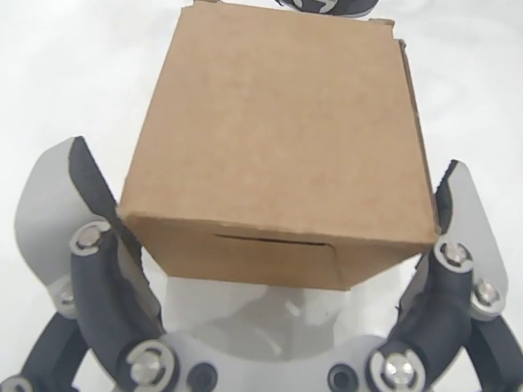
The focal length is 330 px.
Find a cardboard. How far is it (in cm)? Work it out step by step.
Pixel: (279, 163)
Opposite edges: (143, 127), (427, 170)
Size in pixels = √((427 - 143)² + (170 - 127)²) = 287 px
Physical size ≈ 7.9 cm
Depth = focal length × physical size / size in pixels = 330 × 7.9 / 287 = 9.1 cm
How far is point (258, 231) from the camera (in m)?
0.080
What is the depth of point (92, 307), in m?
0.067
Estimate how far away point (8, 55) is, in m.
0.198
